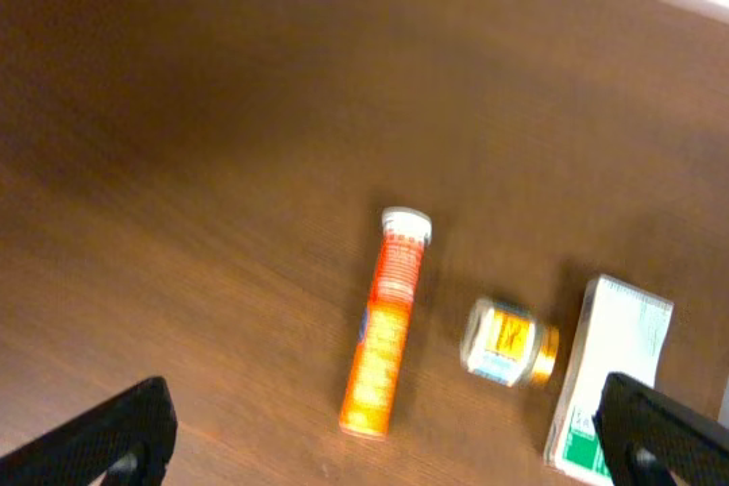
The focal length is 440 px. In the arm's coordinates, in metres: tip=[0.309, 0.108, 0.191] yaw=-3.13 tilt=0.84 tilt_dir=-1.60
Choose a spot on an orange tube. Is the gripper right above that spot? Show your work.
Orange tube: pixel (388, 324)
Going straight down, the gripper lands at: (375, 414)
Offset right in the picture ≈ 0.007 m
Offset up in the picture ≈ 0.052 m
Picture right, in the arm's axes = (cos(yaw), sin(yaw)) = (cos(-3.13), sin(-3.13)) = (-1.000, -0.012)
Picture up, in the arm's axes = (-sin(yaw), cos(yaw)) = (0.012, -1.000)
Move = offset right × picture right + offset up × picture up = 0.007 × (-1.000, -0.012) + 0.052 × (0.012, -1.000) = (-0.006, -0.052) m
Goal = tip + move = (0.309, 0.108) + (-0.006, -0.052) = (0.303, 0.056) m
Distance to move = √((-0.006)² + (-0.052)²) = 0.052 m
Lined up (within 0.02 m)? 0.052 ≥ 0.02, so no
